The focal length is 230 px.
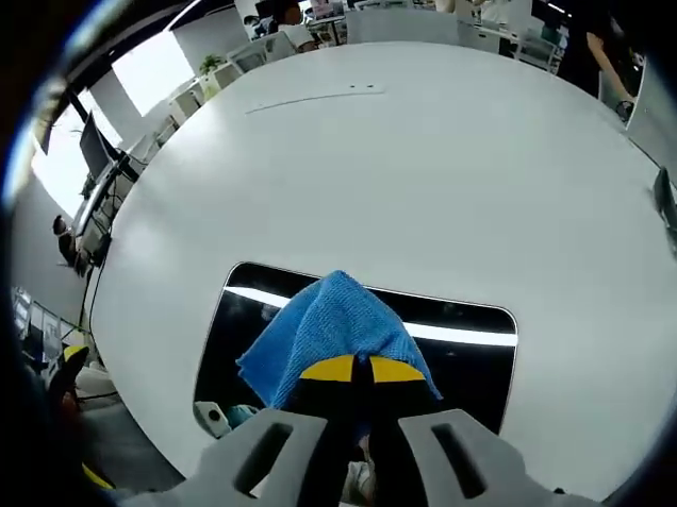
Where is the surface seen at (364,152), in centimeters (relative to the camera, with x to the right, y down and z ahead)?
(2.7, -10.7, 21.9)

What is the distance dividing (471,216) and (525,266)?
6.1 centimetres

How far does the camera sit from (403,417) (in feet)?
0.193

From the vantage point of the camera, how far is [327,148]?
0.237 metres

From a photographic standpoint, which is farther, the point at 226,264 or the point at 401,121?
the point at 401,121

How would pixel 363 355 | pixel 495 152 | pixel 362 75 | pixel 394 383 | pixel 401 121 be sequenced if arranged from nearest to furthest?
pixel 394 383
pixel 363 355
pixel 495 152
pixel 401 121
pixel 362 75

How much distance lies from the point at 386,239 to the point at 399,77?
372mm

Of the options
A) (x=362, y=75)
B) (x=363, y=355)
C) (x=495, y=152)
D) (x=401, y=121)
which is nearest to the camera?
(x=363, y=355)

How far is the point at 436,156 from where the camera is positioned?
0.641 feet

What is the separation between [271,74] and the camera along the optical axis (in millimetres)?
538

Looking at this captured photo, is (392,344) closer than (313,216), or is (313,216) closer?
(392,344)

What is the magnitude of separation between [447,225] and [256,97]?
0.540 metres

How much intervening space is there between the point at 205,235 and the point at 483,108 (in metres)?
0.411

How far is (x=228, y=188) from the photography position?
0.821ft

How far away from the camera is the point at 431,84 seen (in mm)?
286

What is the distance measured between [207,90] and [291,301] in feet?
14.173

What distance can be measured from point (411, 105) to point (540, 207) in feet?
0.714

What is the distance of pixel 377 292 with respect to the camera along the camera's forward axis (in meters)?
0.145

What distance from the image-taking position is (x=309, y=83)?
38.3 cm

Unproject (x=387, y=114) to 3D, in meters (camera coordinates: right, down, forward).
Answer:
(0.063, -0.186, 0.251)

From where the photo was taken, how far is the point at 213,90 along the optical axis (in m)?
2.570

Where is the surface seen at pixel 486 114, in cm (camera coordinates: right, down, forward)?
(20.8, -20.2, 22.1)

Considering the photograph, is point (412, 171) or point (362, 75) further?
point (362, 75)
